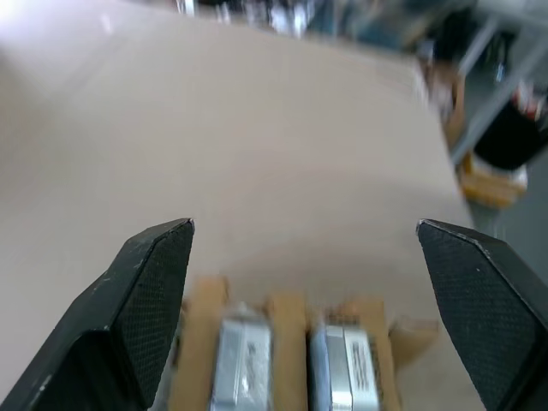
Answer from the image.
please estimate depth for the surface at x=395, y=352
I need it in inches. 7.1 inches
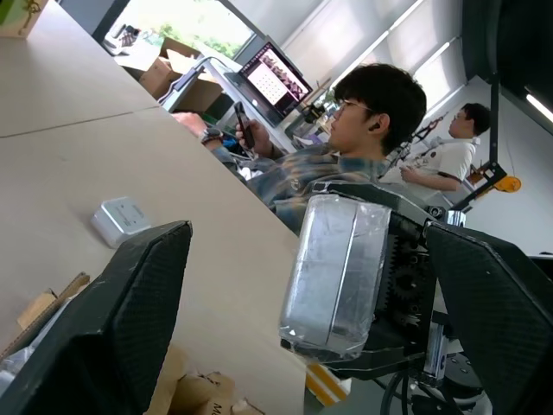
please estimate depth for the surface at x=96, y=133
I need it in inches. 15.5 inches
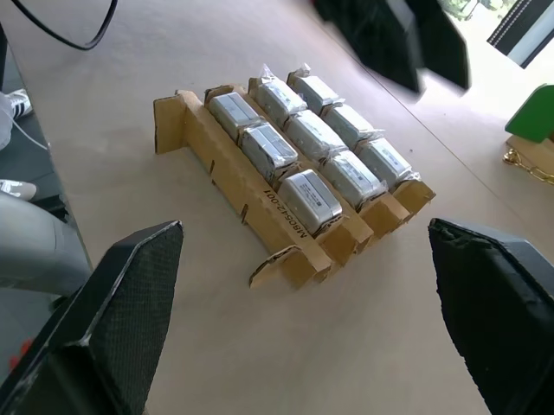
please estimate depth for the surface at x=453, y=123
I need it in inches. 18.2 inches
